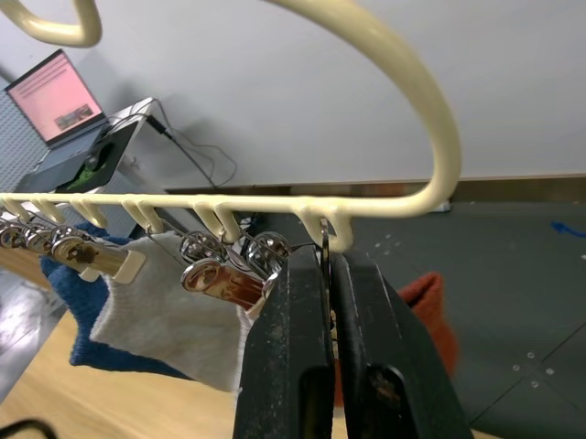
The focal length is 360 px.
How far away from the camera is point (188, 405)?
0.357 meters

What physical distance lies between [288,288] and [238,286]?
0.042 meters

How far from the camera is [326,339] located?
62 millimetres

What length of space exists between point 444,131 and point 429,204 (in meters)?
0.016

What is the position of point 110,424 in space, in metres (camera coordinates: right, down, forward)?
(-0.200, 0.225, 0.385)

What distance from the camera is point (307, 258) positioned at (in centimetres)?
8.5

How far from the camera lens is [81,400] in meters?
0.427

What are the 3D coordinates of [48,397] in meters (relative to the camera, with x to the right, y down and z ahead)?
(-0.317, 0.232, 0.458)

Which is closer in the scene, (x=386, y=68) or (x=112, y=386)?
(x=386, y=68)

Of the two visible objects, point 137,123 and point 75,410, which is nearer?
point 75,410

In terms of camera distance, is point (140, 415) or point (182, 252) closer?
point (182, 252)

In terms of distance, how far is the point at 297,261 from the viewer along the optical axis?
0.084 metres

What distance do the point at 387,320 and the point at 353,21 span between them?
56 millimetres

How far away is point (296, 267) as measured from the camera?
0.082 m

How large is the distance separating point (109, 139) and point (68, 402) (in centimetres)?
79.8

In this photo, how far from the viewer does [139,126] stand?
1.006 metres

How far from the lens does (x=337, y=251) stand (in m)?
0.090
